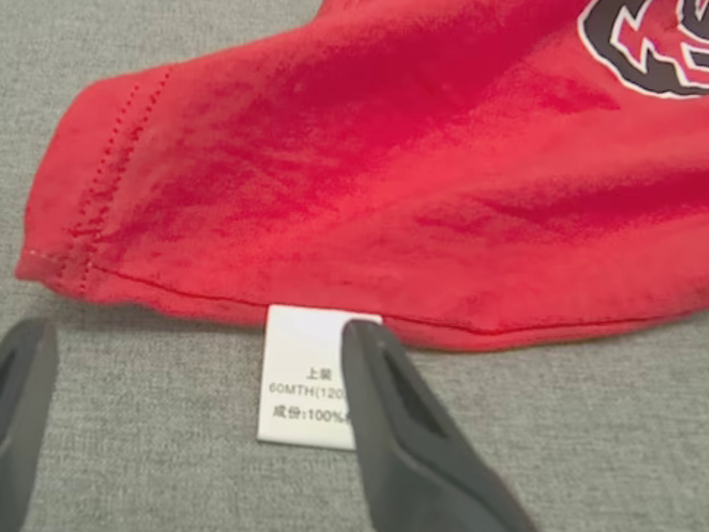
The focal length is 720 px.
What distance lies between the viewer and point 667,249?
0.200 meters

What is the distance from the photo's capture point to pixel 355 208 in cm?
18.7

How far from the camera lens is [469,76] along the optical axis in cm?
21.7

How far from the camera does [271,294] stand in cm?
16.5

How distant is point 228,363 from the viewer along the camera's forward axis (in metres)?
0.160

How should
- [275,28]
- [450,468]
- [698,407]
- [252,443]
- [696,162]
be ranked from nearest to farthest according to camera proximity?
[450,468], [252,443], [698,407], [696,162], [275,28]

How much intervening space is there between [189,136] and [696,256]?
12.8cm

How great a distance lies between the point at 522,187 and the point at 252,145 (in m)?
0.067

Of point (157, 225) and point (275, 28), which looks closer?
point (157, 225)

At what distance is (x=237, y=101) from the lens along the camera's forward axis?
0.162 meters

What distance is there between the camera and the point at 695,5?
296 mm

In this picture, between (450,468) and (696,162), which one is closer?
(450,468)

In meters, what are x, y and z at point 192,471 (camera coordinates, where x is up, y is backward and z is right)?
(-0.042, -0.141, -0.032)

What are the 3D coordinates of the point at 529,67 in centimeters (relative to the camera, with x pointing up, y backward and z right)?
(6.0, -23.7, 5.1)

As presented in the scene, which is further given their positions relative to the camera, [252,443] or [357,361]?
[252,443]

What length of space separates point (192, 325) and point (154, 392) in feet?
0.067

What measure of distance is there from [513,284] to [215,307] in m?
0.073

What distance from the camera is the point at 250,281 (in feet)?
0.539

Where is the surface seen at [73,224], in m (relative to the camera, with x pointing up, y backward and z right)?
(0.009, -0.142, -0.058)

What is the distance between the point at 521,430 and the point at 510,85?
0.112m

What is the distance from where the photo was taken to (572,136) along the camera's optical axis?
22.8cm

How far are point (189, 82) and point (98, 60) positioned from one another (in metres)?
0.093

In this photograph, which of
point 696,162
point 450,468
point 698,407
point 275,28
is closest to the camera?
point 450,468
